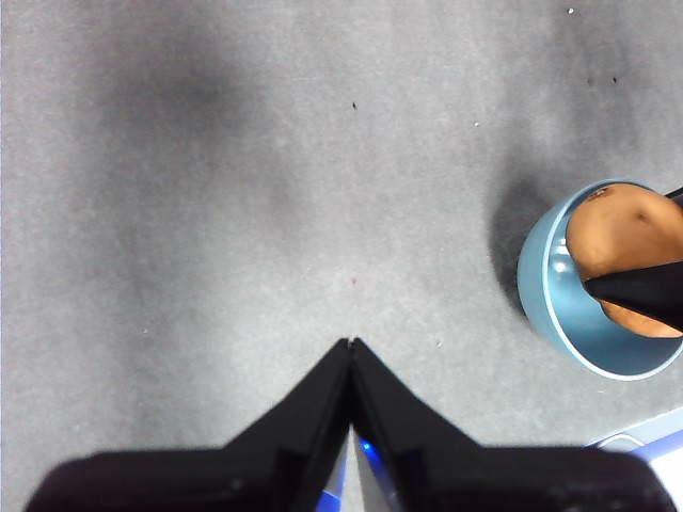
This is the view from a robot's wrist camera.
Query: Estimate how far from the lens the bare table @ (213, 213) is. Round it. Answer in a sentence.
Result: The camera is 28cm from the bare table @ (213, 213).
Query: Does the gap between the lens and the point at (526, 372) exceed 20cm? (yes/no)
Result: Yes.
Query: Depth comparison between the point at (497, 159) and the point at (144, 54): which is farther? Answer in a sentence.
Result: That's the point at (497, 159).
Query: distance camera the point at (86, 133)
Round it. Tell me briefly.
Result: About 26cm from the camera.
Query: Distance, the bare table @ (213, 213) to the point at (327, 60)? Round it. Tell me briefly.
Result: ~12cm
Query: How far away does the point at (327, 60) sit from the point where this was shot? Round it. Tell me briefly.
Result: Close to 31cm.
